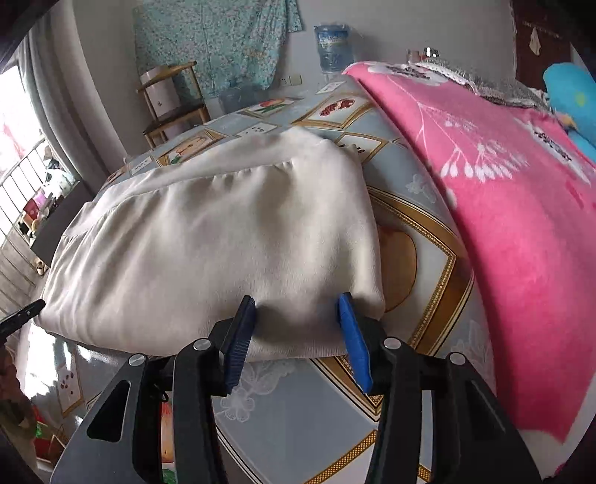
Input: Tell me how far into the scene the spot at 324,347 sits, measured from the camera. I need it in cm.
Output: 11.6 centimeters
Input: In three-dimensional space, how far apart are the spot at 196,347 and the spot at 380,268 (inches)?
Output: 4.1 inches
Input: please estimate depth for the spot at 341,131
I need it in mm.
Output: 264 millimeters
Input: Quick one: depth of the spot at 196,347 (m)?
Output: 0.073 meters
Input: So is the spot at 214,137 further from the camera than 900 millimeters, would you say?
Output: nope
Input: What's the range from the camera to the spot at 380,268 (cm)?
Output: 12.6 centimeters
